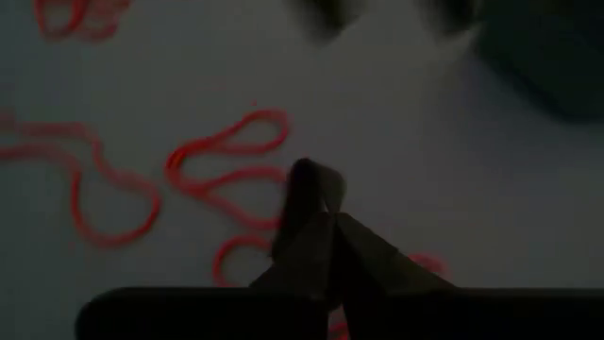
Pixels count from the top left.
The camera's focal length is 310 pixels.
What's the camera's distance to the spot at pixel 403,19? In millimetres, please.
Close to 276 millimeters.

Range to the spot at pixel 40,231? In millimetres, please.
144 millimeters from the camera.

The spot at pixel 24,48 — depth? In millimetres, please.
215 millimeters from the camera.

